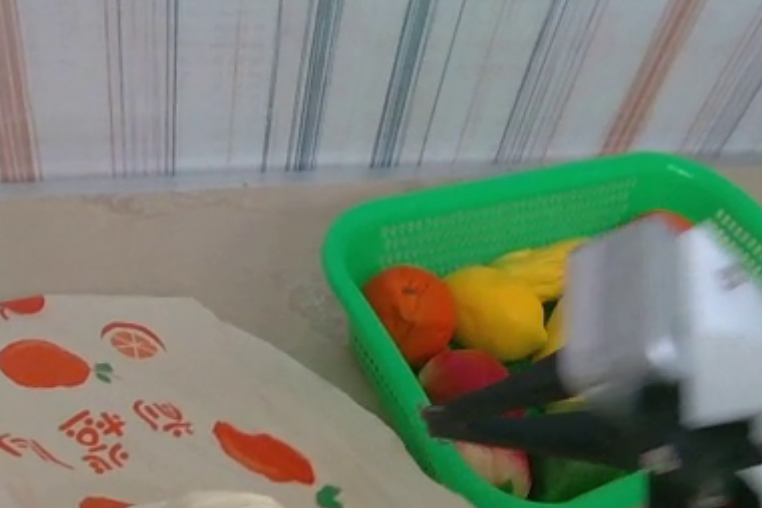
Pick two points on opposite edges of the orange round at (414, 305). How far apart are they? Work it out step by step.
Actual span ≈ 6.9 cm
Edges: (389, 268), (443, 348)
Span in pixels = √((443 - 389)² + (348 - 268)²) = 97 px
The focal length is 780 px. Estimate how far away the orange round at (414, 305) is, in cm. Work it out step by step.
Depth = focal length × actual span / span in pixels = 780 × 6.9 / 97 = 55.5 cm
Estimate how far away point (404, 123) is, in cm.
76.0
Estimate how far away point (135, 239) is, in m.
0.653
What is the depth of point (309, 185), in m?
0.734
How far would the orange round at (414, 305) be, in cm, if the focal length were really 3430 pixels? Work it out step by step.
Depth = focal length × actual span / span in pixels = 3430 × 6.9 / 97 = 244.0 cm
